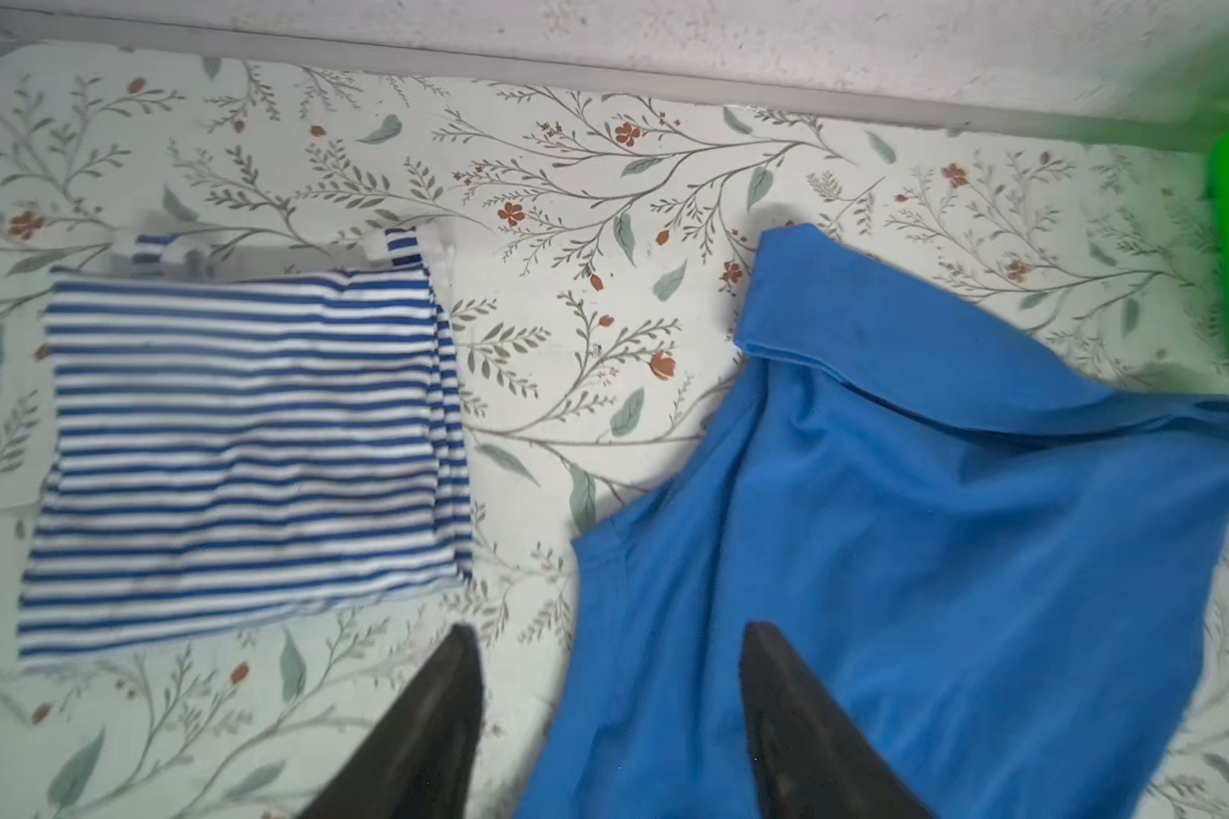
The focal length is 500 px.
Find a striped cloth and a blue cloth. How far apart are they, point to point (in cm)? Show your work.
Striped cloth: at (258, 486), depth ~ 24.0 cm
Blue cloth: at (967, 514), depth ~ 30.3 cm
Offset in the image plane ~ 38.3 cm
Depth offset = 30.3 - 24.0 = 6.3 cm
Distance = sqrt(offset in the image plane**2 + depth offset**2) = sqrt(38.3**2 + 6.3**2) = 38.8 cm
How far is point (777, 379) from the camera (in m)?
0.298
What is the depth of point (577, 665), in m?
0.267
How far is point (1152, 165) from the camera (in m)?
0.383
